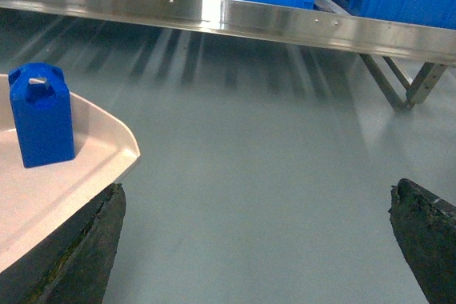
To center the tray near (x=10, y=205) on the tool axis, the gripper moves 18 cm left and 13 cm down.
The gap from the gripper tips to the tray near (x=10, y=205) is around 25 cm.
